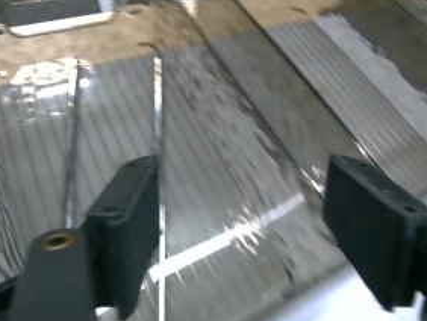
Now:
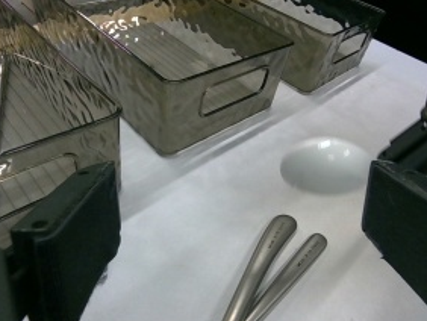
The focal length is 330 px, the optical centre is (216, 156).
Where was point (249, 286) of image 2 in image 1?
out of view
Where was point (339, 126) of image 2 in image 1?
out of view
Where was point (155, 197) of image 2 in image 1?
[332, 306]
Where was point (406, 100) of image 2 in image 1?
out of view
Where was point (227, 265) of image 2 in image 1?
out of view
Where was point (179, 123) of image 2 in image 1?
hidden
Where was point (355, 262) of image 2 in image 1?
out of view
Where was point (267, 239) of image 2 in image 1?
out of view
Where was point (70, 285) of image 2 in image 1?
on the gripper
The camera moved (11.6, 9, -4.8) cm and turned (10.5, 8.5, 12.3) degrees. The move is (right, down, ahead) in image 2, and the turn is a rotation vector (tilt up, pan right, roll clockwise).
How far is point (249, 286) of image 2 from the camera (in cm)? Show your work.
Same point in image 1: out of view, so can't triangulate
Estimated depth ≈ 21.1 cm
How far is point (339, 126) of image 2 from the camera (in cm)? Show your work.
Same point in image 1: out of view, so can't triangulate
Estimated depth ≈ 36.2 cm
